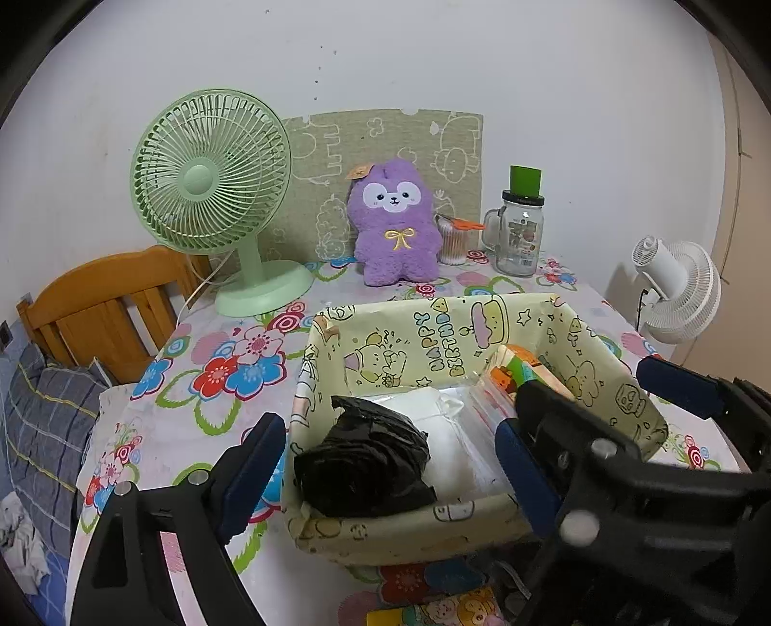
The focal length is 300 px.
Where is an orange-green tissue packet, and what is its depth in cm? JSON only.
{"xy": [521, 366], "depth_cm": 20.3}
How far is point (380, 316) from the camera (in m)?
0.21
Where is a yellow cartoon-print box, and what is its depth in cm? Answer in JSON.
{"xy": [434, 328], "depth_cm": 21.9}
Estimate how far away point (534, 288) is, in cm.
43.5
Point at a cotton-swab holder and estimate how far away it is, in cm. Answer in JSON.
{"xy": [453, 241], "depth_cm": 48.3}
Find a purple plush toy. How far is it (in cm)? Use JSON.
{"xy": [393, 227], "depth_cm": 41.9}
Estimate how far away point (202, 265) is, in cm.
49.8
